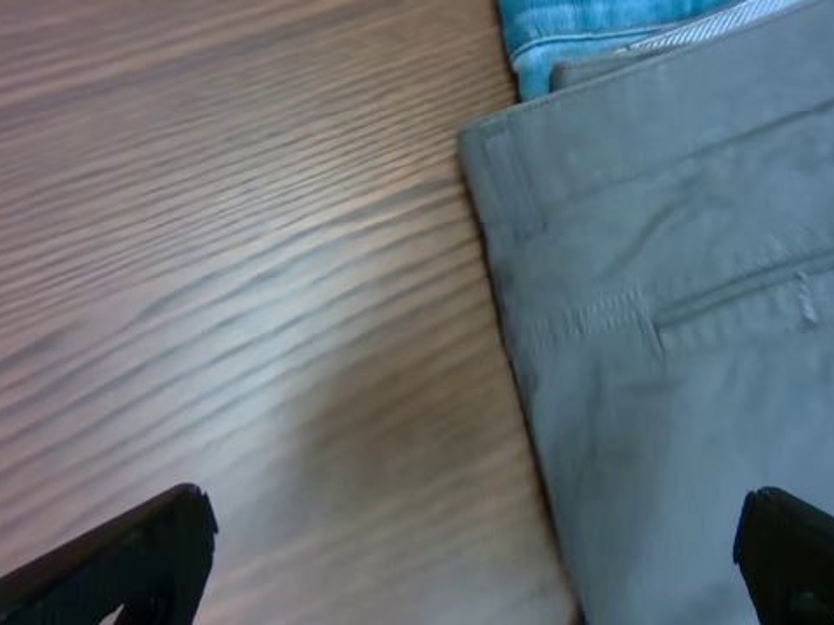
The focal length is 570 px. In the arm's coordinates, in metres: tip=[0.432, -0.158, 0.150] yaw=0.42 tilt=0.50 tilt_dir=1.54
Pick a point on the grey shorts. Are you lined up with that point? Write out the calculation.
Grey shorts: pixel (754, 200)
Going straight down, the gripper lands at: (393, 395)
Gap right in the image ≈ 0.137 m
Gap up in the image ≈ 0.081 m
Image right, in the arm's axes = (cos(yaw), sin(yaw)) = (cos(0.42), sin(0.42)) = (0.913, 0.408)
Image up, in the arm's axes = (-sin(yaw), cos(yaw)) = (-0.408, 0.913)
Move = gap right · image right + gap up · image up = 0.137 · (0.913, 0.408) + 0.081 · (-0.408, 0.913) = (0.092, 0.130) m
Target = tip + move = (0.432, -0.158) + (0.092, 0.130) = (0.524, -0.028) m
Distance to move = √(0.092² + 0.130²) = 0.159 m
Lined up (within 0.02 m)? 0.159 ≥ 0.02, so no
